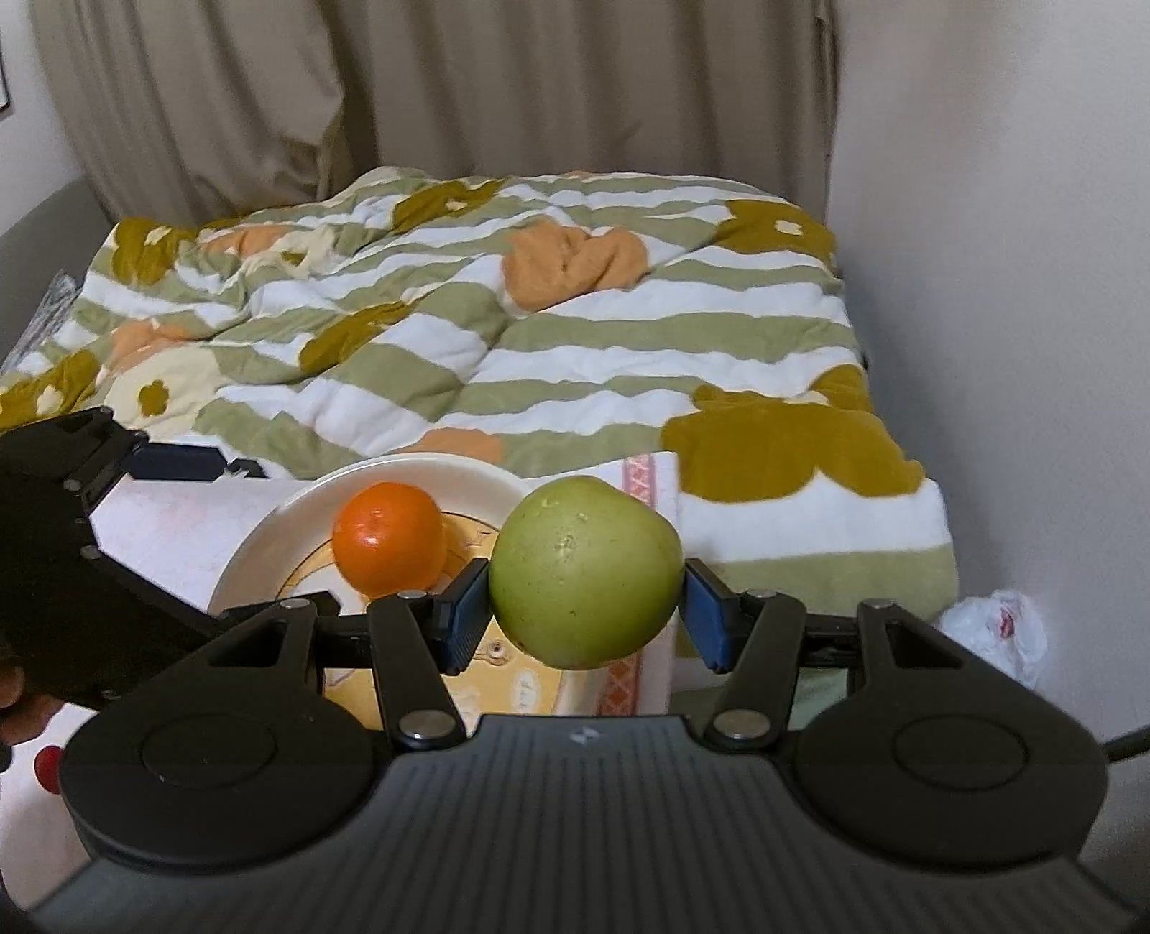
need width of the green fruit
Use cm. 4.7 cm or so.
